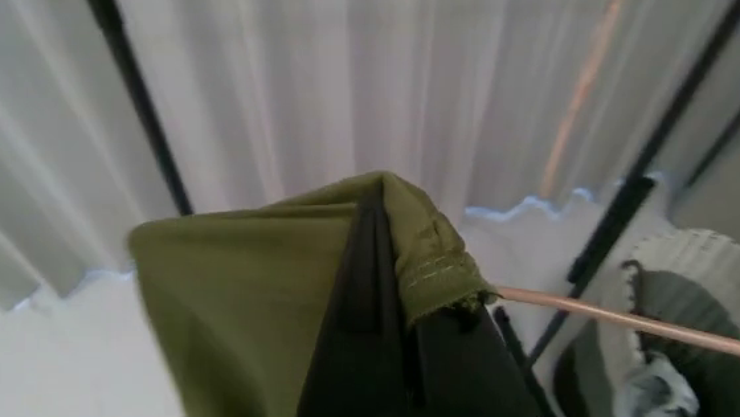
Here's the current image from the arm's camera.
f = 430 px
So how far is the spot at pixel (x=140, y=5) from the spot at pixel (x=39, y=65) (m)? 0.26
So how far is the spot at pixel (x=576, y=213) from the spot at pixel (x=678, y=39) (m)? 0.66
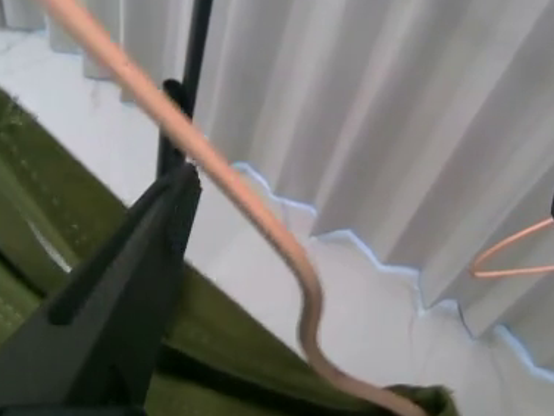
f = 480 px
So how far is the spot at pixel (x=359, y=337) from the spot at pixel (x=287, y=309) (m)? 0.22
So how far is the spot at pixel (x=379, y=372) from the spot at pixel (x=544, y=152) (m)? 0.71
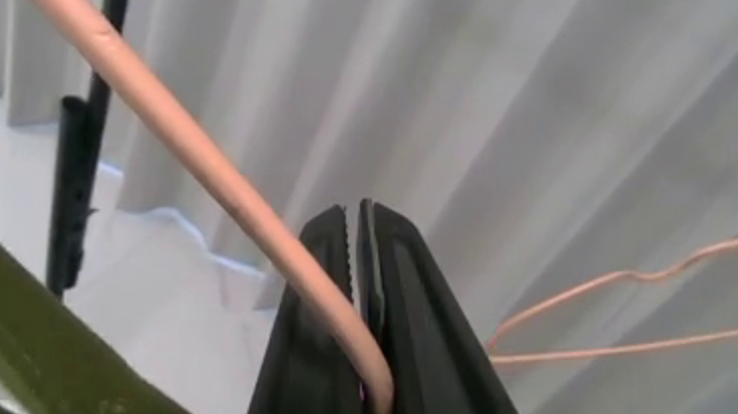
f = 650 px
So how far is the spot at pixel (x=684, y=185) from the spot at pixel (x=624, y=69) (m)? 0.21
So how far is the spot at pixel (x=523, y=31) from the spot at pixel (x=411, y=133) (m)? 0.26
